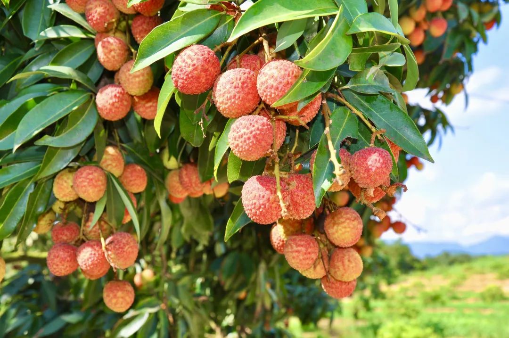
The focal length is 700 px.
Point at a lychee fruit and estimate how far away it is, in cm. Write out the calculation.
Pixel: (195, 70)
Edges: (178, 90), (211, 50)
Span in the image = √((211 - 178)² + (90 - 50)²) = 52 px
True span ≈ 3.5 cm
Depth = focal length × true span / span in the image = 700 × 3.5 / 52 = 47.1 cm
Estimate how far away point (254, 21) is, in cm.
42.5
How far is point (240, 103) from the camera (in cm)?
44.9
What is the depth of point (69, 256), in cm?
59.5
